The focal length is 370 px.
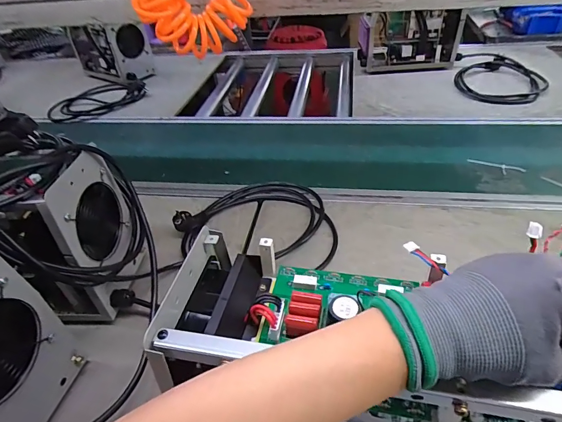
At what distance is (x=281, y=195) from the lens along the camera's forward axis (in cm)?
78.3

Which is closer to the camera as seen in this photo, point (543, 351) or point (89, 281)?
point (543, 351)

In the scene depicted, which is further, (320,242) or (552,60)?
(552,60)

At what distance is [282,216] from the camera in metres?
0.737

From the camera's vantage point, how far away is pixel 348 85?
127.4cm

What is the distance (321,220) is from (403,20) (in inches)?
38.33

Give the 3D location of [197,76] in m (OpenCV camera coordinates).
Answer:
(-0.337, -0.539, 1.475)

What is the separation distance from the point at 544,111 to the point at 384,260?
776 millimetres

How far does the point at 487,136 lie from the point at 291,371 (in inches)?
35.69

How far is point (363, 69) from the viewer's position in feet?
4.342

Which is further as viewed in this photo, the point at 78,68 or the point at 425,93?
the point at 78,68

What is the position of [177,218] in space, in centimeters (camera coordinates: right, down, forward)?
(-18.9, 1.4, 66.8)

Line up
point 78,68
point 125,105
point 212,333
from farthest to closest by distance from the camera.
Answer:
point 78,68 → point 125,105 → point 212,333

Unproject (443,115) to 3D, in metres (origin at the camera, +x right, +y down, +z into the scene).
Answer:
(0.457, -0.267, 1.030)

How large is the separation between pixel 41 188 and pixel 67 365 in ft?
0.756

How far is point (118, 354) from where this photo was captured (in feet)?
1.895

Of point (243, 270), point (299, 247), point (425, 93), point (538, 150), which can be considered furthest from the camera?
point (425, 93)

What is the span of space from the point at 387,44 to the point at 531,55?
0.494m

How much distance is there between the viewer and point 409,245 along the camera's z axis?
0.324m

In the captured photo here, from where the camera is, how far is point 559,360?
0.207 metres

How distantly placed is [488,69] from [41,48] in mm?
2257

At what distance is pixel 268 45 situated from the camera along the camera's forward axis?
2.494 meters

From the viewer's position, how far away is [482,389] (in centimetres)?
22.9
